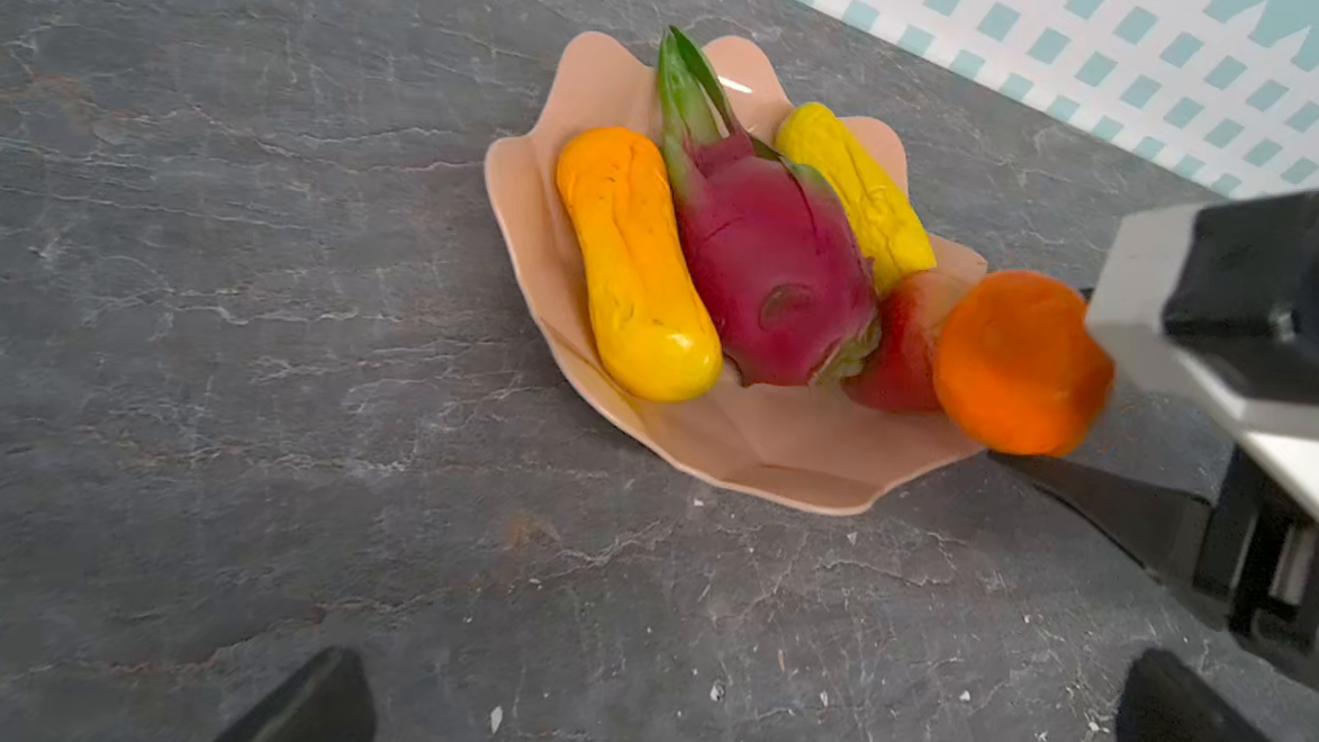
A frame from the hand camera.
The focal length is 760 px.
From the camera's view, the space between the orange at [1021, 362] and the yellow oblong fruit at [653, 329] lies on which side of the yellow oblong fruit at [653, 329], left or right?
right
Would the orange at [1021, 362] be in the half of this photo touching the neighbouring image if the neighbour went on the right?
yes
